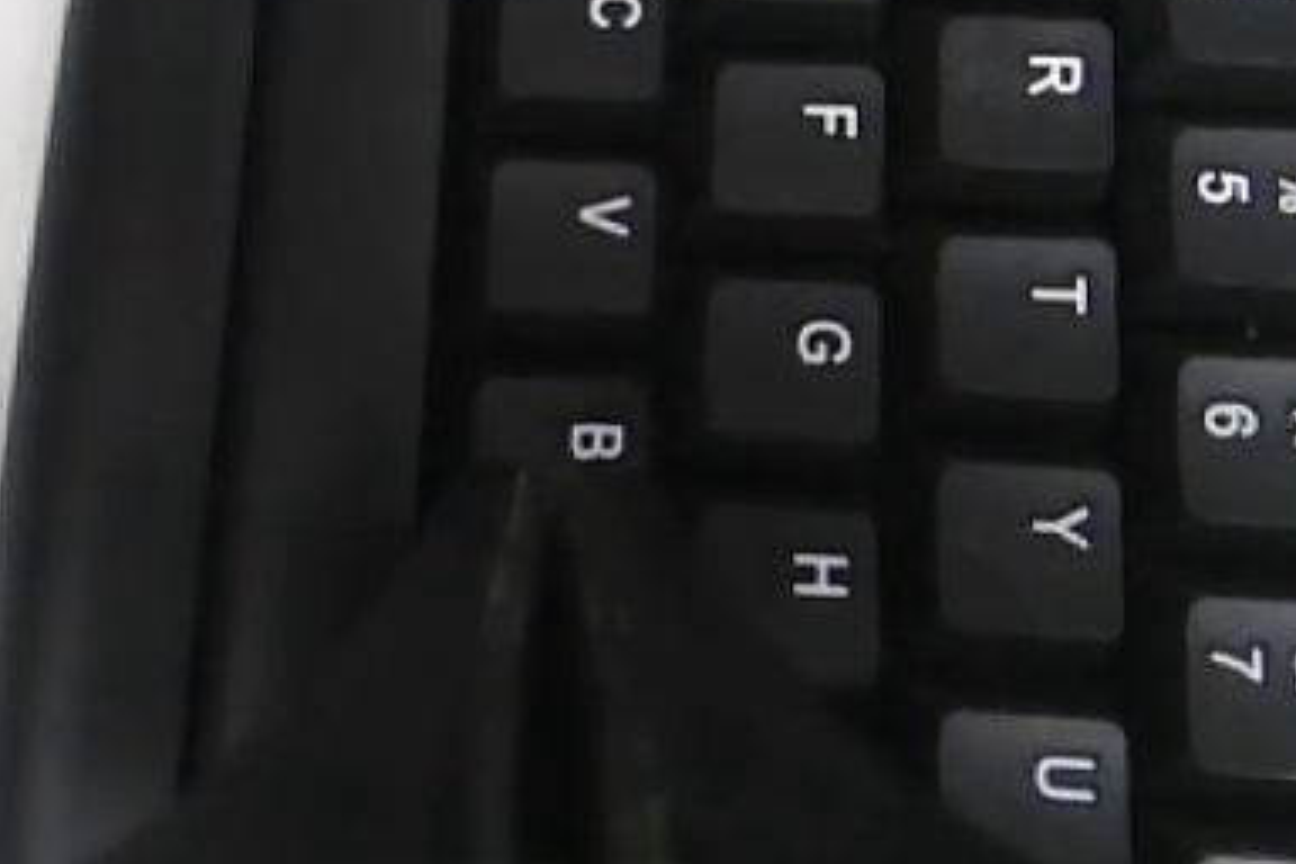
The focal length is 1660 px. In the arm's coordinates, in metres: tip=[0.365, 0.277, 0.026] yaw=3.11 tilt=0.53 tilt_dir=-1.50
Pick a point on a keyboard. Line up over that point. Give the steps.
Keyboard: at (872, 5)
Where the gripper would land: (554, 653)
Error right in the picture ≈ 0.027 m
Error up in the picture ≈ 0.055 m
Picture right, in the arm's axes = (cos(yaw), sin(yaw)) = (cos(3.11), sin(3.11)) = (-1.000, 0.032)
Picture up, in the arm's axes = (-sin(yaw), cos(yaw)) = (-0.032, -1.000)
Move = error right × picture right + error up × picture up = 0.027 × (-1.000, 0.032) + 0.055 × (-0.032, -1.000) = (-0.029, -0.054) m
New position = tip + move = (0.365, 0.277) + (-0.029, -0.054) = (0.336, 0.223) m
Length of the move = √((-0.029)² + (-0.054)²) = 0.061 m
Lined up already (within 0.02 m)? 0.061 ≥ 0.02, so no
